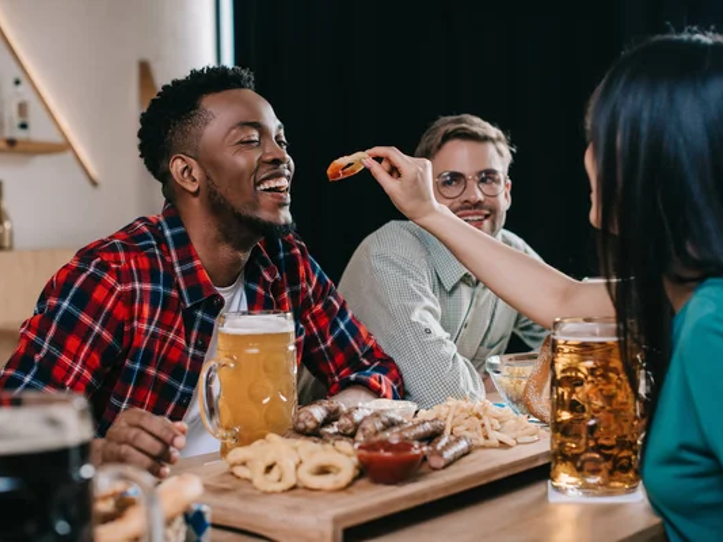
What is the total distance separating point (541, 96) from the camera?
4252mm

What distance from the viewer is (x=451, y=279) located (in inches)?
107

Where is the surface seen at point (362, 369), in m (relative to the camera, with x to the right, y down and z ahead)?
(0.00, 0.25, 2.25)

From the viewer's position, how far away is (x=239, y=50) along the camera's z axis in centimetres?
537

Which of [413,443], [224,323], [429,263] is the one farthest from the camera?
[429,263]

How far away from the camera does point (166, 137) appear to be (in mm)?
2231

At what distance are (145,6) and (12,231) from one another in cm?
166

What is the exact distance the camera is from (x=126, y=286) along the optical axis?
1.89 meters

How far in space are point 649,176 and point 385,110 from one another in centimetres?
370

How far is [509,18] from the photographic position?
4322 mm

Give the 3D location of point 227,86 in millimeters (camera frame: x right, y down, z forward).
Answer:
(-337, -464, 2232)

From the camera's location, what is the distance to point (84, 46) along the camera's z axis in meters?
4.94

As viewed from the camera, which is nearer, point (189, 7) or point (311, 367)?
point (311, 367)

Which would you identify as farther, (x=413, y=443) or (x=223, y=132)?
(x=223, y=132)

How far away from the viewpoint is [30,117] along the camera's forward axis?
184 inches

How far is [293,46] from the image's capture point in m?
5.12

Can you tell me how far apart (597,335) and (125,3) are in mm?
4588

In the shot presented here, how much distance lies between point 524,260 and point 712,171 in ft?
1.59

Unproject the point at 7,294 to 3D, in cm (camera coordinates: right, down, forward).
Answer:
(-169, 11, 425)

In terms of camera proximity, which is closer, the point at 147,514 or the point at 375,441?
the point at 147,514

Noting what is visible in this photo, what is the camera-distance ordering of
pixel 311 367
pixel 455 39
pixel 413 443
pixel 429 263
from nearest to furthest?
1. pixel 413 443
2. pixel 311 367
3. pixel 429 263
4. pixel 455 39

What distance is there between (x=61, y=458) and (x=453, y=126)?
7.80 ft

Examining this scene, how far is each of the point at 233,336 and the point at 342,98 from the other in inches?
144
